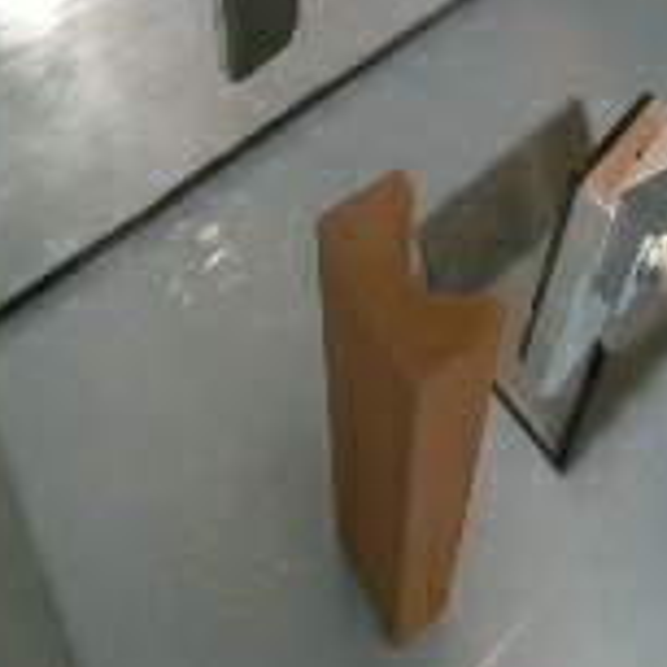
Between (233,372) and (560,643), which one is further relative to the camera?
(233,372)

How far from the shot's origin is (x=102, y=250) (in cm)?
37.8

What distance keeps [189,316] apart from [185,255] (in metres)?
0.032

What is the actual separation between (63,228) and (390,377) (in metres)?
0.254

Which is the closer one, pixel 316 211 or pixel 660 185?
pixel 660 185

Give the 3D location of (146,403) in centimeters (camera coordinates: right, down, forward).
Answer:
(-9.1, 2.5, 33.5)

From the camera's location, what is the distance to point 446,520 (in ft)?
0.732

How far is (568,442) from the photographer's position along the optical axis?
0.294m

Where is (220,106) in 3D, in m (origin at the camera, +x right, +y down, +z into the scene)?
(-0.066, -0.099, 0.395)

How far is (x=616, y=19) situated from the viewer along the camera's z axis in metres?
0.458

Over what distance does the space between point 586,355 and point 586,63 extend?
184 millimetres

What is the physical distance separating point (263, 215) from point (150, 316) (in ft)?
0.251

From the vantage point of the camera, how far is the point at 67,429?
0.330 meters

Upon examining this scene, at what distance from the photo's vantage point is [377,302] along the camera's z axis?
0.168 m

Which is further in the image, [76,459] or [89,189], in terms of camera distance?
[89,189]

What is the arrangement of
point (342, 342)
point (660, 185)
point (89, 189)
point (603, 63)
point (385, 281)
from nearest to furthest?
1. point (660, 185)
2. point (385, 281)
3. point (342, 342)
4. point (89, 189)
5. point (603, 63)

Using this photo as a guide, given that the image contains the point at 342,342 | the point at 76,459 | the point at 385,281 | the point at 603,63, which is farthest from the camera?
the point at 603,63

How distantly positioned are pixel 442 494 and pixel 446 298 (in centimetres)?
5.9

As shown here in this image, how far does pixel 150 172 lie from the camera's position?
38.0 centimetres

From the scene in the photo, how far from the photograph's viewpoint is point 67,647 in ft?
0.932

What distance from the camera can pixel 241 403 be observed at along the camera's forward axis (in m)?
0.333

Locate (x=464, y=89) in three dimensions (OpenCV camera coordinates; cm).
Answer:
(8.3, -11.7, 43.1)

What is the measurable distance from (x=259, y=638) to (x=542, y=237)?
21.0 cm
